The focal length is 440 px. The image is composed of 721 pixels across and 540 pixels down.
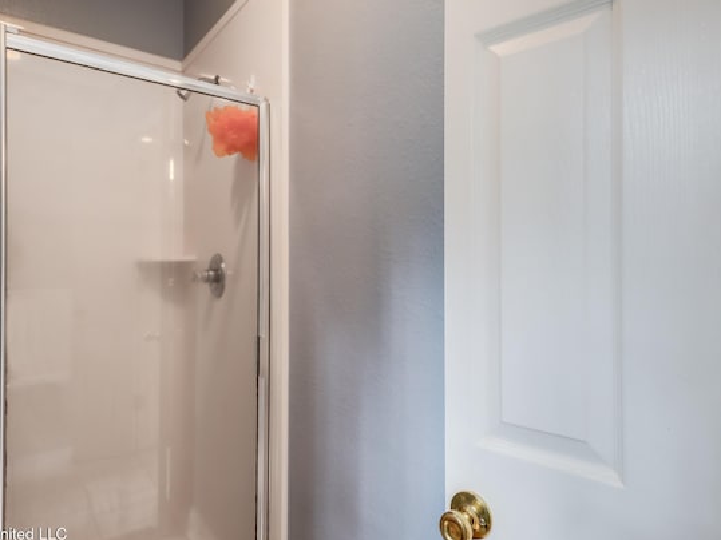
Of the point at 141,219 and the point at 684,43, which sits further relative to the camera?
the point at 141,219

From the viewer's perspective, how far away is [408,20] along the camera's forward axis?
875 millimetres

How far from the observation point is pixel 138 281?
1.50m

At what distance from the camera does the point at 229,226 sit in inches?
56.7

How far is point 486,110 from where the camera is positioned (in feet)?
2.00

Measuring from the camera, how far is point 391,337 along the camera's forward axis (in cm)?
90

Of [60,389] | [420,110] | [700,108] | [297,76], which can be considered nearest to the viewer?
[700,108]

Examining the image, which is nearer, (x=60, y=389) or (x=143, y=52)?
(x=60, y=389)

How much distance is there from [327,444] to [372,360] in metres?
0.29

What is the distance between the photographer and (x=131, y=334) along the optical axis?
1485 mm

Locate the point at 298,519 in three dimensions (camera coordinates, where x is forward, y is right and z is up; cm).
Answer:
(117, -16, -66)

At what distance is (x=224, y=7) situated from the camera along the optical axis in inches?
66.2

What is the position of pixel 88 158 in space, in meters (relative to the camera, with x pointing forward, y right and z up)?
(1.49, -0.89, 0.37)

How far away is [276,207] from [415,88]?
568 millimetres

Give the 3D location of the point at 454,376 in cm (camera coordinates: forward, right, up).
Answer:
(64, 14, -16)

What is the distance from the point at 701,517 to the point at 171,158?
1602 mm

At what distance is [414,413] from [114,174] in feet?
4.23

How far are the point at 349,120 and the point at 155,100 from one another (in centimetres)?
67

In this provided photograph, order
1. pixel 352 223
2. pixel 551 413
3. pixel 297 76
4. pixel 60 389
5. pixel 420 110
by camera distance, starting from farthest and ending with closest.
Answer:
pixel 60 389, pixel 297 76, pixel 352 223, pixel 420 110, pixel 551 413

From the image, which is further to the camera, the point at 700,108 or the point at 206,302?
the point at 206,302

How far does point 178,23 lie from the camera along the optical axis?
211 cm

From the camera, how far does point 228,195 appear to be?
145cm

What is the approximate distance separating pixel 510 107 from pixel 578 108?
0.09m
